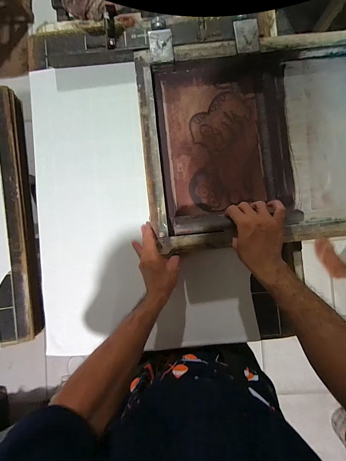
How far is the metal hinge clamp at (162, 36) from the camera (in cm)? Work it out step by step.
Edges: (158, 15), (163, 63)
Actual span ~ 10.7 cm
Span in pixels = sqrt((163 - 158)**2 + (63 - 15)**2) = 48 px
Focal length ~ 230 px
Depth = focal length * actual span / span in pixels = 230 * 10.7 / 48 = 51.3 cm
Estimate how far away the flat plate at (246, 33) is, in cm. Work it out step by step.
Edges: (244, 19), (249, 53)
Actual span ~ 7.6 cm
Span in pixels = sqrt((249 - 244)**2 + (53 - 19)**2) = 34 px
Depth = focal length * actual span / span in pixels = 230 * 7.6 / 34 = 51.4 cm
